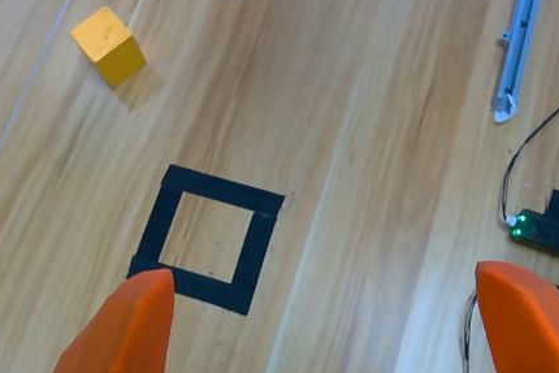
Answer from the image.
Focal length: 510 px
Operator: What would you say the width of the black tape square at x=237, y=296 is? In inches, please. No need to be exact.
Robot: Roughly 4 in.
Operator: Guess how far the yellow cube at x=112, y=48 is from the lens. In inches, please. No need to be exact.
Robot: Roughly 16 in.
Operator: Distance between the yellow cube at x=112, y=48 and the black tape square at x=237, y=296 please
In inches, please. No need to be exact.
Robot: Roughly 9 in.
